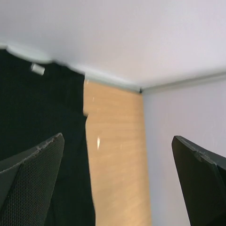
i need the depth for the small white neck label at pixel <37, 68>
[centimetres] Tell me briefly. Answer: The small white neck label at pixel <37, 68> appears at a camera distance of 42.1 centimetres.
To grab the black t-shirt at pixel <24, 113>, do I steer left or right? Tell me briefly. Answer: Relative to my fingers, the black t-shirt at pixel <24, 113> is on my left.
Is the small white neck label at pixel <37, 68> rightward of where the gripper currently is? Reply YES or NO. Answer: NO.
